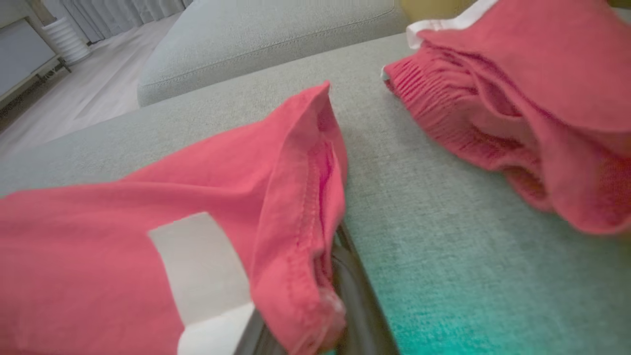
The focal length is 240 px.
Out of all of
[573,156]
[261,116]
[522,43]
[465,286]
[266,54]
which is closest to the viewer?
[573,156]

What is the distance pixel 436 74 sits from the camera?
101 millimetres

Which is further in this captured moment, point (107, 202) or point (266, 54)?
point (266, 54)

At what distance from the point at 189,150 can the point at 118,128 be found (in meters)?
0.164

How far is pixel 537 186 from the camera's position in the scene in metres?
0.092

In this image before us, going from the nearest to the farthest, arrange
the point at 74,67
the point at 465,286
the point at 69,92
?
the point at 465,286 → the point at 69,92 → the point at 74,67

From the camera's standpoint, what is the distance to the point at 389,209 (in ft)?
0.357

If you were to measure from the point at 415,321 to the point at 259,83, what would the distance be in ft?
0.744

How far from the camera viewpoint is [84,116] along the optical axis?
4.387 ft

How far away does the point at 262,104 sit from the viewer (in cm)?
19.1

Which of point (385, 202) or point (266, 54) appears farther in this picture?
point (266, 54)

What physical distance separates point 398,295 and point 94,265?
12.6 centimetres

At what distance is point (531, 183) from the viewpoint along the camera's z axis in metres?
0.095

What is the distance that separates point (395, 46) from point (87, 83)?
98.24 inches

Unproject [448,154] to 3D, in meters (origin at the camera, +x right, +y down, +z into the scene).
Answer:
(0.067, -0.022, 0.122)

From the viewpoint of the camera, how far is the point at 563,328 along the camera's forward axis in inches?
2.85

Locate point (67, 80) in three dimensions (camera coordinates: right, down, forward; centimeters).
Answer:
(-215.9, -101.6, 199.3)

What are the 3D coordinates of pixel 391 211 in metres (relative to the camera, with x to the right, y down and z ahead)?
(0.033, 0.006, 0.108)

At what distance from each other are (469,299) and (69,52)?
363.1cm

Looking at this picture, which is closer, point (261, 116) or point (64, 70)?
point (261, 116)

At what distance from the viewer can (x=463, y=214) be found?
0.331 ft

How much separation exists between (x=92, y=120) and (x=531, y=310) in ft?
5.993

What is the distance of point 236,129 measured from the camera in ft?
0.443
